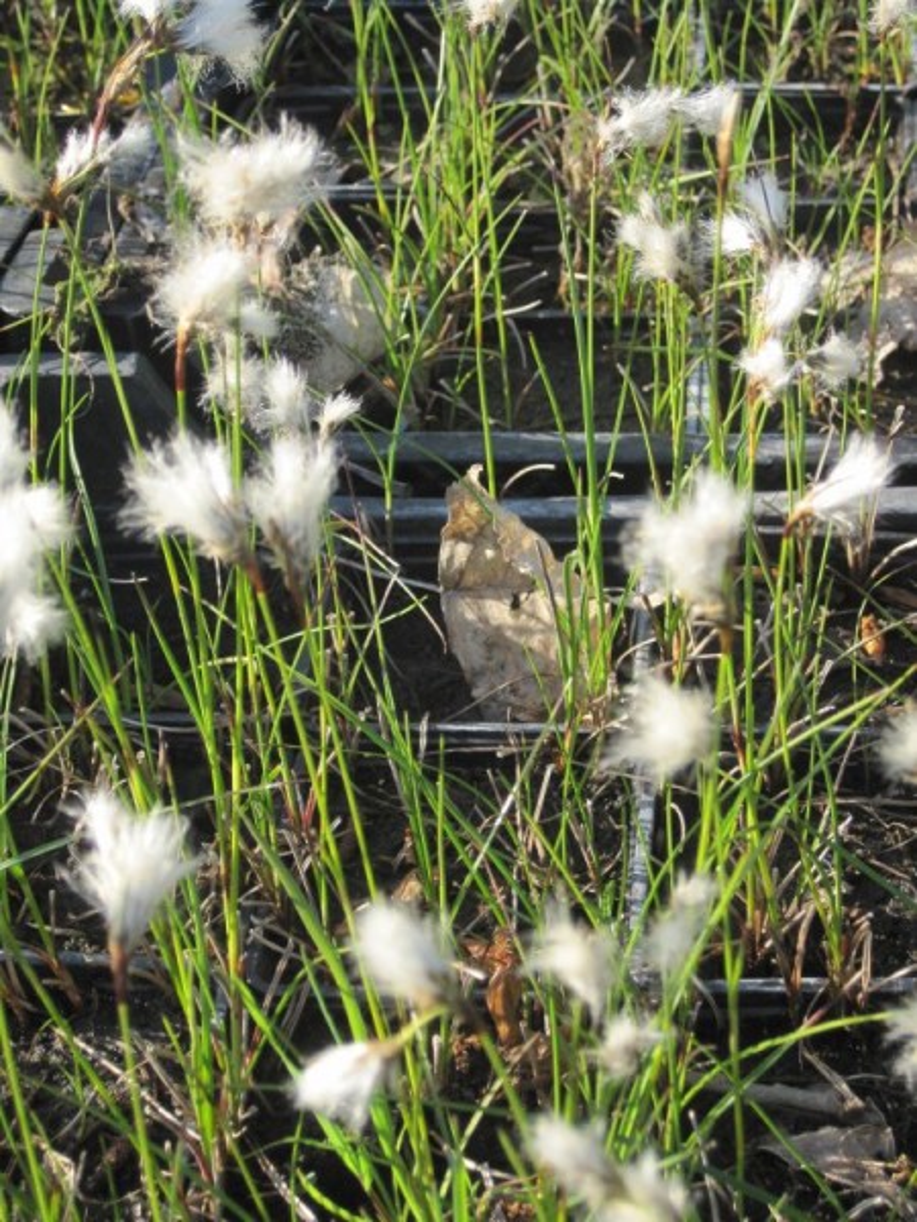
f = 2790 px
Input: Could you tell me how long the seed head on stalk near column 127, row 872 is in the real world (inches)? Answer in a sentence.
Output: It's about 1.2 inches long.
Input: i need the depth for the seed head on stalk near column 127, row 872
Measure in inches. Tell me briefly.
Output: Looks like 17.3 inches.
